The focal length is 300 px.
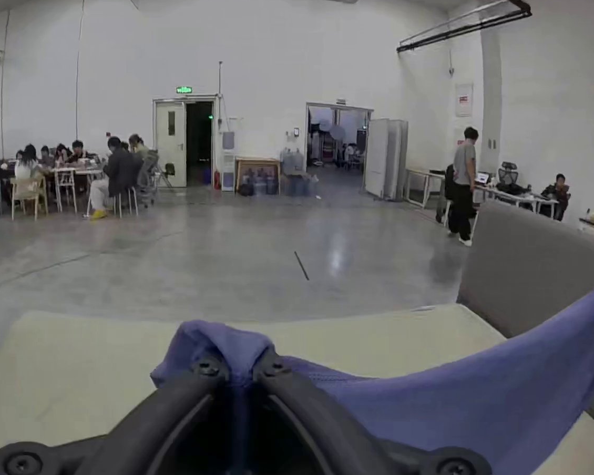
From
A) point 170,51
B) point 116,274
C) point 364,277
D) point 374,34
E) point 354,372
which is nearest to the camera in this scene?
point 354,372

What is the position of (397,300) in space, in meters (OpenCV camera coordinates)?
(0.850, 0.526, 2.404)

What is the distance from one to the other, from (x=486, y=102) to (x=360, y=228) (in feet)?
17.410

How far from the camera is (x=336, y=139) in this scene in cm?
757.4

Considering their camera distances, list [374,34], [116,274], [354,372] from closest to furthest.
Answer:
[354,372], [116,274], [374,34]

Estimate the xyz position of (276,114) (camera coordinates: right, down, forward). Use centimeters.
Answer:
(-40.2, -281.9, 648.4)

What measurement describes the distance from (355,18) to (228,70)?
3.524 m

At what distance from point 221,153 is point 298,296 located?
193.68 inches

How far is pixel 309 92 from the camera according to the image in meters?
6.500

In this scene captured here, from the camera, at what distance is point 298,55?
6.150 m

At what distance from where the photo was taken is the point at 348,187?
25.721 ft

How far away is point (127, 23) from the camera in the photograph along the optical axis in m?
4.882

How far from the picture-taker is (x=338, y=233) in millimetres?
4104

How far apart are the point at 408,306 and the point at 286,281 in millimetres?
1050

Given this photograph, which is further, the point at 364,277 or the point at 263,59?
the point at 263,59

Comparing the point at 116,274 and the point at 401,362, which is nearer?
the point at 401,362

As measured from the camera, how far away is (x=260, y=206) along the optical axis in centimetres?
526.2

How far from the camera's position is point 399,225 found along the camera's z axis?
4753 mm

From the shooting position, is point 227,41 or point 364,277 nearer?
point 364,277

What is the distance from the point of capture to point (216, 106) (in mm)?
6072

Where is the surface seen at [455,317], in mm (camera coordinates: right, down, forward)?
(718, 355, 1210)

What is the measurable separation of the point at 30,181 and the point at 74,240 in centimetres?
171.4

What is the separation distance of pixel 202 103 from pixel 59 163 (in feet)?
11.557
